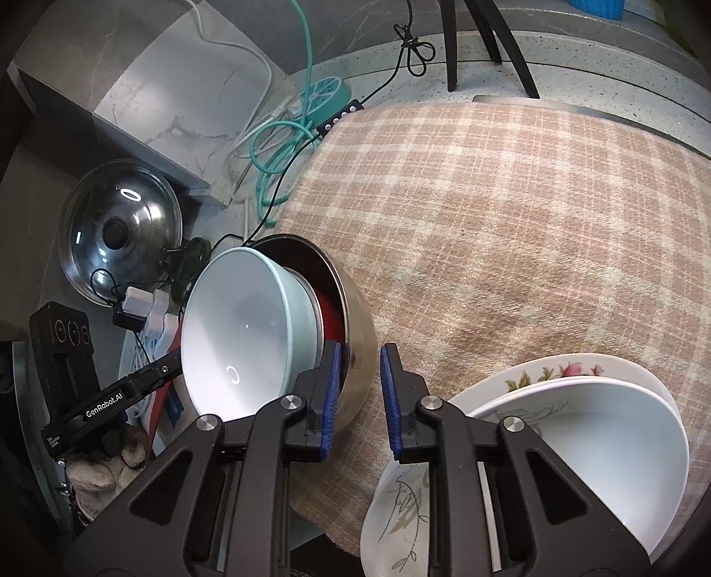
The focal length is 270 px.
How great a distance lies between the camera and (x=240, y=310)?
0.522ft

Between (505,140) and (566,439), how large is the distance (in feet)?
0.714

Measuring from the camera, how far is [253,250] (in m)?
0.137

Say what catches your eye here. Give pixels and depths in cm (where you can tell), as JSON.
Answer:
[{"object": "pale bowl", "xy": [236, 329], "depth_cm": 16.0}, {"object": "red bowl", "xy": [331, 320]}, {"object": "checked cloth", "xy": [511, 213], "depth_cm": 16.5}]

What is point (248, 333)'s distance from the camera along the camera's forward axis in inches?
6.11

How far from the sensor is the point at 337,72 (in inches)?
15.65

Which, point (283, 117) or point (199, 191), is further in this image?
point (199, 191)

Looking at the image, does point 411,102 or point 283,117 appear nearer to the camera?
point 411,102

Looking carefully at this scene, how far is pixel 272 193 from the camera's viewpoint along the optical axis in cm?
38.2

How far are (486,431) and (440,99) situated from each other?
35.1 cm

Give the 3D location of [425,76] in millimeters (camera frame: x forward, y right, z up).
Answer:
(305, 100, 297)

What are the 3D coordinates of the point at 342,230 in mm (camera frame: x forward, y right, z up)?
(240, -12, 46)

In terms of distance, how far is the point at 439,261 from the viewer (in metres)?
0.184

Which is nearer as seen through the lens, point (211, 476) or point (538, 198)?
point (211, 476)

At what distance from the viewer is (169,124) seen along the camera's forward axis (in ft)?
1.064

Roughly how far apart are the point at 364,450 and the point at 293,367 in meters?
0.106

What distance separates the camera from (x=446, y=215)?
193 millimetres

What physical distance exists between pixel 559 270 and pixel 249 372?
7.88 inches
